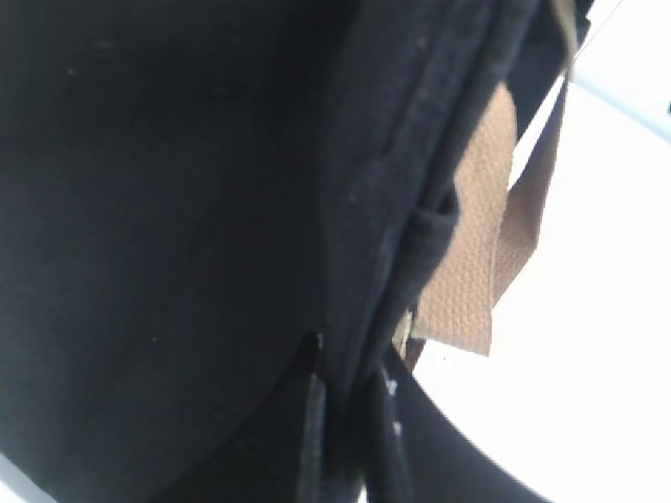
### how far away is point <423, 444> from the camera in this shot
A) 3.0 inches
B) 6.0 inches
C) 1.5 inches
A) 3.0 inches

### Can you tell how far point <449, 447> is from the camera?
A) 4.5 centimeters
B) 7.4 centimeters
B) 7.4 centimeters

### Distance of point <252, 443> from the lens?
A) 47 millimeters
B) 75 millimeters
B) 75 millimeters

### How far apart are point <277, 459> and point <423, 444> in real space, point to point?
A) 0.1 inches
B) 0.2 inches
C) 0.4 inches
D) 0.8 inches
D) 0.8 inches

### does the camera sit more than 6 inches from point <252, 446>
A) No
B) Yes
A) No

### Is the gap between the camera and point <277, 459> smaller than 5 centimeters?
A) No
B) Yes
A) No

